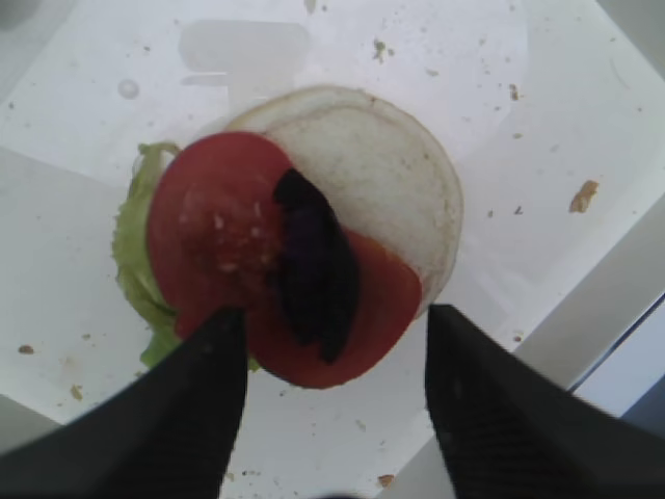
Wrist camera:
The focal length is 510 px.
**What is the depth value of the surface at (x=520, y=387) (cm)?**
Around 8.1 cm

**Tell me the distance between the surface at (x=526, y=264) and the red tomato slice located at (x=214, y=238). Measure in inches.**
Around 4.7 in

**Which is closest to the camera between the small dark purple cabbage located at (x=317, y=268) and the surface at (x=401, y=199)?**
The small dark purple cabbage located at (x=317, y=268)

